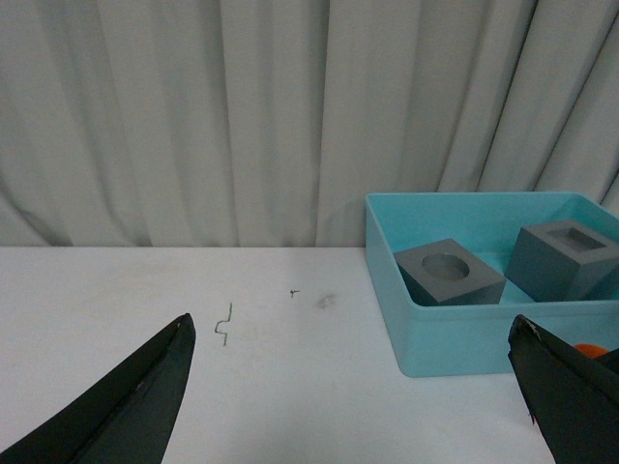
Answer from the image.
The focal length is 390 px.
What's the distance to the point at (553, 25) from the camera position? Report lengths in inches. 16.6 inches
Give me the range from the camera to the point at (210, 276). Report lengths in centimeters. 54.0 centimeters
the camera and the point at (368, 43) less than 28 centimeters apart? no
